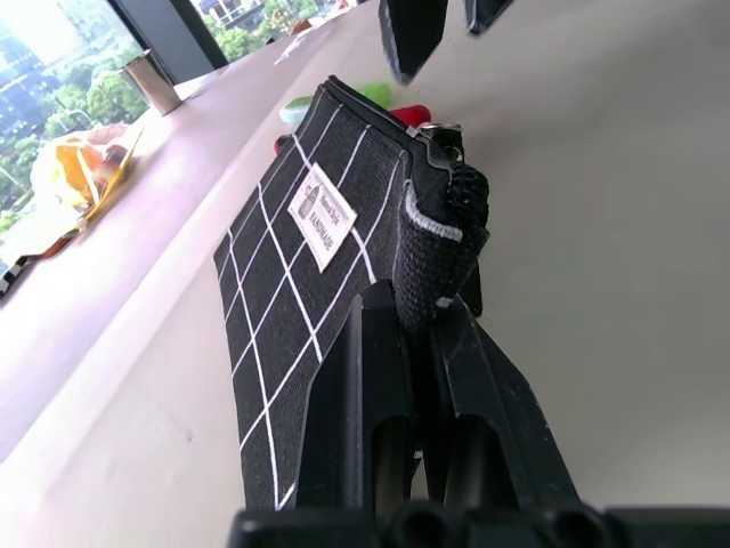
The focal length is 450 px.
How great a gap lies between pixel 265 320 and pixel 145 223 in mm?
262

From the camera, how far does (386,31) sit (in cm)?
19.3

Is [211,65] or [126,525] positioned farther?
[211,65]

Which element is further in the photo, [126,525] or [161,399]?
[161,399]

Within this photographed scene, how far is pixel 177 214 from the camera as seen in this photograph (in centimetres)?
37.3

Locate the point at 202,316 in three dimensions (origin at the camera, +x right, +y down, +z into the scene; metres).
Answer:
(-0.089, 0.022, 0.249)

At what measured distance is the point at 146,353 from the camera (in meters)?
0.25

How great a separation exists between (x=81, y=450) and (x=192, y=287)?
0.336ft

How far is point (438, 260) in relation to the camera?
6.7 cm

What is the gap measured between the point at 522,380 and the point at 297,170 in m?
0.17

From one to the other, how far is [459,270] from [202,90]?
27.29 inches

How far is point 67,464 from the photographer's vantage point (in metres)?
0.21

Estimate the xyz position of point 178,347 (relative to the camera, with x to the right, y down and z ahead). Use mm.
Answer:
(-98, 37, 239)

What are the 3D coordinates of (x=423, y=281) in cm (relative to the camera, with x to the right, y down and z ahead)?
(0.9, 0.1, 6.9)

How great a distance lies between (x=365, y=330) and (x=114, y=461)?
186mm

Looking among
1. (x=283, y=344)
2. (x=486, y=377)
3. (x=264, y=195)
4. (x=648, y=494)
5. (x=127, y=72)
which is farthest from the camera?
(x=127, y=72)

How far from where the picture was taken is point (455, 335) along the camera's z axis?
2.79 inches

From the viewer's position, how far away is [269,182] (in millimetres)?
233

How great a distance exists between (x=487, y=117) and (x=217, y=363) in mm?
196

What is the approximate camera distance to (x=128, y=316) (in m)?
0.29

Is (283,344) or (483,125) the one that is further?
(483,125)

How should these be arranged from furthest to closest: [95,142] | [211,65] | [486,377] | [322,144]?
[211,65] → [95,142] → [322,144] → [486,377]

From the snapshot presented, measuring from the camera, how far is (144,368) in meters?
0.24
